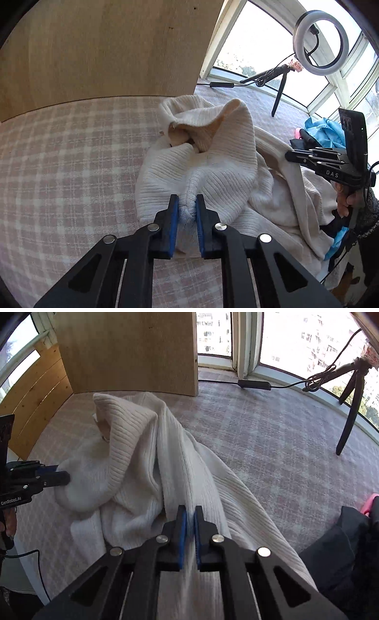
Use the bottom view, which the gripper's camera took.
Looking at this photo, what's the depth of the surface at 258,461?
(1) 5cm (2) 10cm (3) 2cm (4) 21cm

4

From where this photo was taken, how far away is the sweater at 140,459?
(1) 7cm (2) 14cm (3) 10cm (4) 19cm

2

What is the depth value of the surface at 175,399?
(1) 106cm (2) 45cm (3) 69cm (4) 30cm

4

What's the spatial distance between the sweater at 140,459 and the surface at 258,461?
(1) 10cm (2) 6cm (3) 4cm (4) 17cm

4

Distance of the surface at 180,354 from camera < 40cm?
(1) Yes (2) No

1

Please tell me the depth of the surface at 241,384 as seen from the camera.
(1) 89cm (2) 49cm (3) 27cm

3

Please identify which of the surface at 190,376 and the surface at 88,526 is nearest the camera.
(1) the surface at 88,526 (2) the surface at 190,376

1

